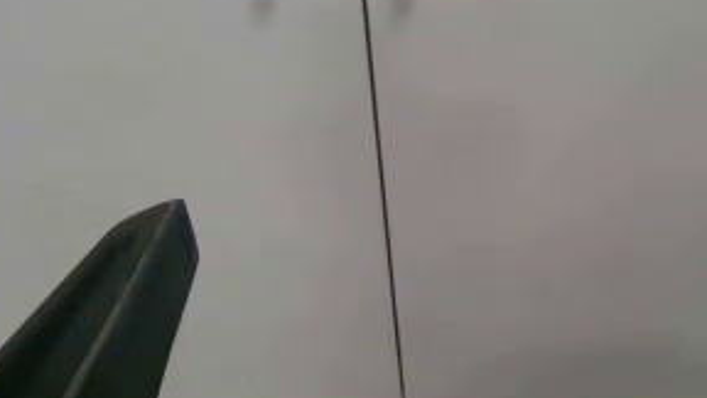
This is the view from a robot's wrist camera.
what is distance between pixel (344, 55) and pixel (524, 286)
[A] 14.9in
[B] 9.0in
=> B
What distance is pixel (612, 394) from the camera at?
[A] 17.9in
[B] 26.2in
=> B
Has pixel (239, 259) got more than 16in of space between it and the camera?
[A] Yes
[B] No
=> A
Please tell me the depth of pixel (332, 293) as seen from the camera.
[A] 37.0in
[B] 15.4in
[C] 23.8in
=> C
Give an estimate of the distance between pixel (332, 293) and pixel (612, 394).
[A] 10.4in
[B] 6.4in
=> A
